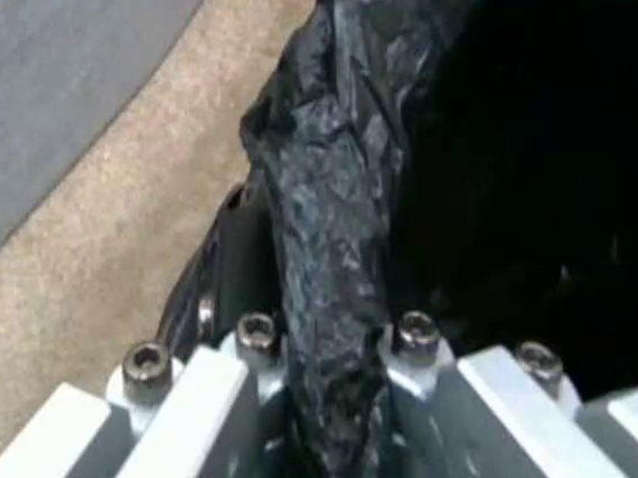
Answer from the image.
Is the surface at x=422, y=0 at a shallower depth than the surface at x=107, y=340?

Yes.

Is the surface at x=67, y=97 at a shallower depth than the surface at x=357, y=65?

No.

Can you measure the surface at x=58, y=292 to the surface at x=67, y=97? Round it.

5 inches.

How far apart, point to point, are the surface at x=357, y=65 and the surface at x=42, y=113? Round it.

15 inches.

